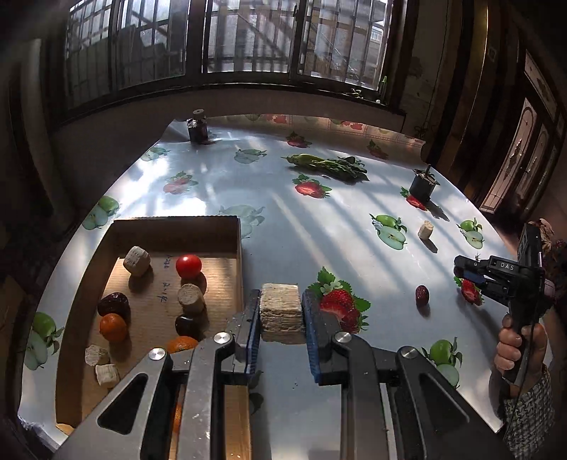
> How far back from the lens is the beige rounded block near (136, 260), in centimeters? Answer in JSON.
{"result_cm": 22.3}
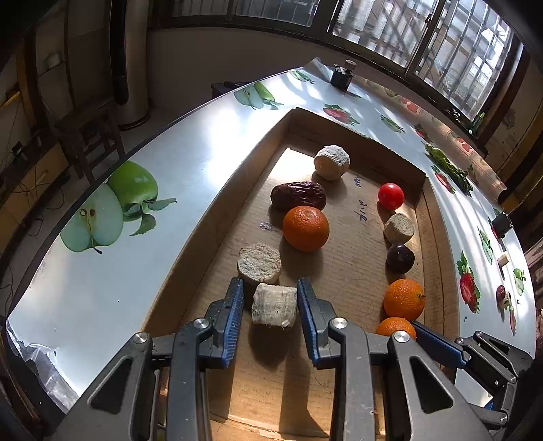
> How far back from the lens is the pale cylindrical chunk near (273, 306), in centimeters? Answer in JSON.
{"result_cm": 10.7}
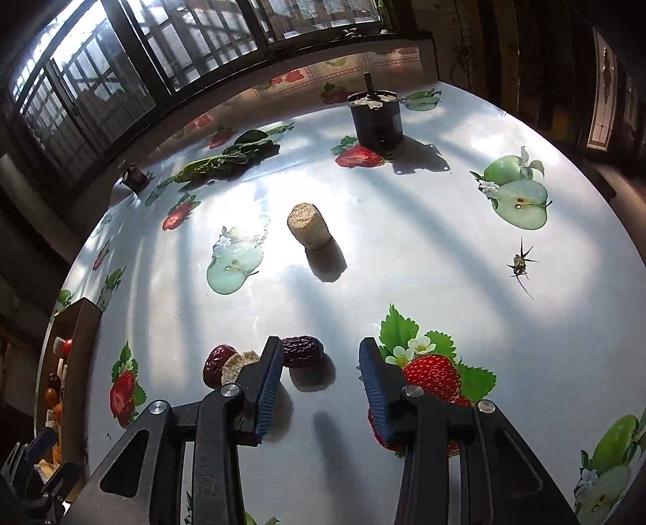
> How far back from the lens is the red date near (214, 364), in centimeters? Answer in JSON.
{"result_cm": 14.4}
